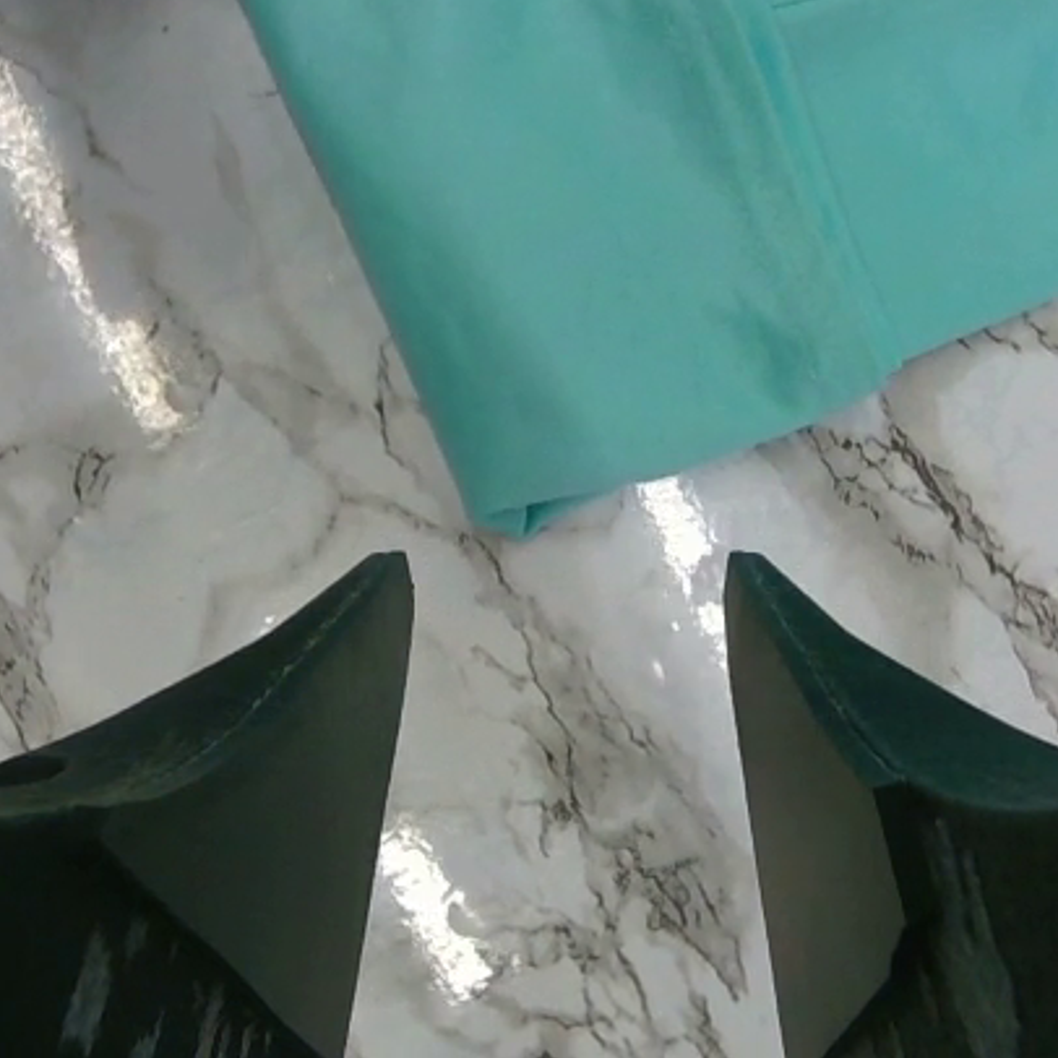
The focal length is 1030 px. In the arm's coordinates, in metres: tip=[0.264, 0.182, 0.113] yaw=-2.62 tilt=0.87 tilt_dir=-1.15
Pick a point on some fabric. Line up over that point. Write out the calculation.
Fabric: at (699, 113)
Where the gripper would land: (535, 524)
Gap right in the image ≈ 0.038 m
Gap up in the image ≈ 0.094 m
Image right, in the arm's axes = (cos(yaw), sin(yaw)) = (cos(-2.62), sin(-2.62)) = (-0.867, -0.498)
Image up, in the arm's axes = (-sin(yaw), cos(yaw)) = (0.498, -0.867)
Move = gap right × image right + gap up × image up = 0.038 × (-0.867, -0.498) + 0.094 × (0.498, -0.867) = (0.014, -0.100) m
Goal = tip + move = (0.264, 0.182) + (0.014, -0.100) = (0.278, 0.082) m
Length of the move = √(0.014² + (-0.100)²) = 0.101 m
Already lined up (within 0.02 m)? 0.101 ≥ 0.02, so no
